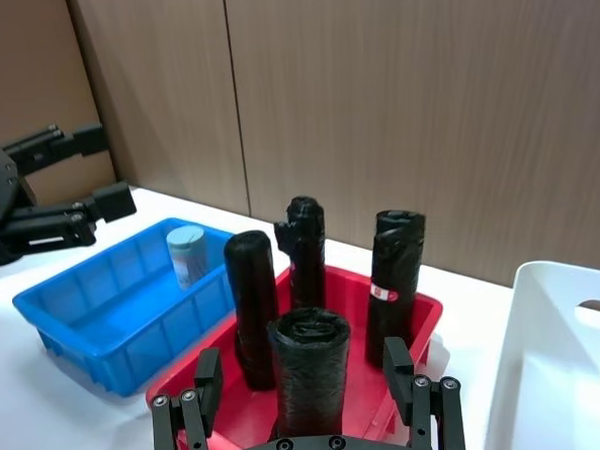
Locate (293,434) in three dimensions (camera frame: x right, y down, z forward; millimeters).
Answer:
(-4, 142, 267)

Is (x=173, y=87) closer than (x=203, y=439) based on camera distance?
No

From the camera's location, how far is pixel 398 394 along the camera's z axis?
0.14m

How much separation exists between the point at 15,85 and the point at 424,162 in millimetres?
722

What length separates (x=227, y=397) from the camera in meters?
0.39

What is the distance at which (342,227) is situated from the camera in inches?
25.48

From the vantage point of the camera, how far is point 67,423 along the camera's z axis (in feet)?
1.23

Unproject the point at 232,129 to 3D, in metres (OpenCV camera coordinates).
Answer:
(-0.117, -0.164, 0.688)

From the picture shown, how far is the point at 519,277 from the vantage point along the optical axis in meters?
0.37

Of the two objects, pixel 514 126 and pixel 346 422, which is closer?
pixel 346 422

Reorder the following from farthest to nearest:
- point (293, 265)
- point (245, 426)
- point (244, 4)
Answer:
point (244, 4) → point (293, 265) → point (245, 426)

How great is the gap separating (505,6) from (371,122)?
0.20 meters

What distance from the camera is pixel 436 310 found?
0.39 m

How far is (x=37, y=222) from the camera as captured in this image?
197 millimetres

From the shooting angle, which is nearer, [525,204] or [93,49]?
[525,204]

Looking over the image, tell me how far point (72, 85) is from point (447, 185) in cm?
74.2

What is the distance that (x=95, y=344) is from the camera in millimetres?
465

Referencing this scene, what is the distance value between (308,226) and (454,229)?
0.24 meters

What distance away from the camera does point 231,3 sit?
583 millimetres

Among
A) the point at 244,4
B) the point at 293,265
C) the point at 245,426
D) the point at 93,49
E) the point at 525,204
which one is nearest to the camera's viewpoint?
the point at 245,426

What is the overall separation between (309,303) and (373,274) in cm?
9.8

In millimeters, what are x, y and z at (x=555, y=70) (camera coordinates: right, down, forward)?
(261, -158, 409)

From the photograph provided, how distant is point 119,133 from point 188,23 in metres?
0.33
